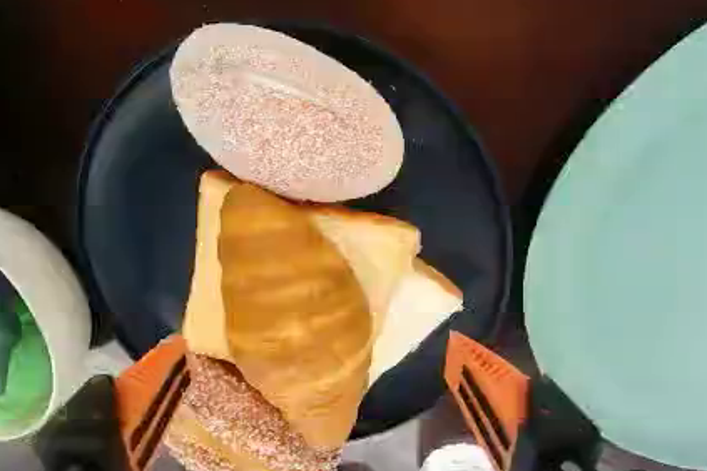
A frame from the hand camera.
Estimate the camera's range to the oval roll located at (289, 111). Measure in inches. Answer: 6.1
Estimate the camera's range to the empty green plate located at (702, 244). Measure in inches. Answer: 7.7
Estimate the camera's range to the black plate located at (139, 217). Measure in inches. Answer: 9.6
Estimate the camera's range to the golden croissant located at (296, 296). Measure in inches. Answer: 6.6
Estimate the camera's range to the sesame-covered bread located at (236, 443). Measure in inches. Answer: 8.8
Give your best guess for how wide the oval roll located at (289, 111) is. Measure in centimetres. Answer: 5.8
